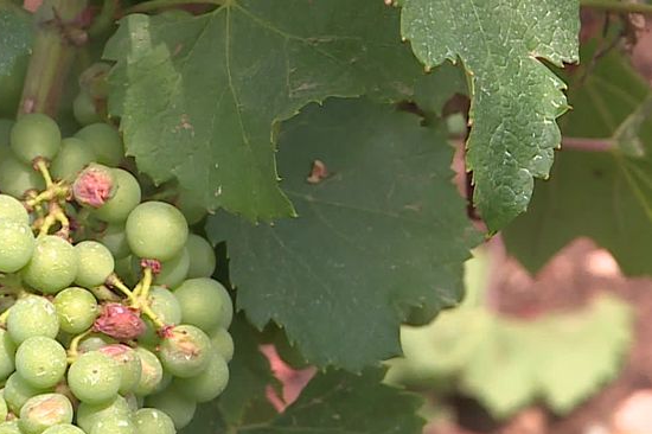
(1) How wide should I open the fingers to get around the vine leaf near (353, 233)?
A) 0.11 m
B) 0.06 m
Solution: B)
(2) Need depth of the vine leaf near (353, 233) from the camera.
A) 0.24 m
B) 0.47 m
Solution: B)
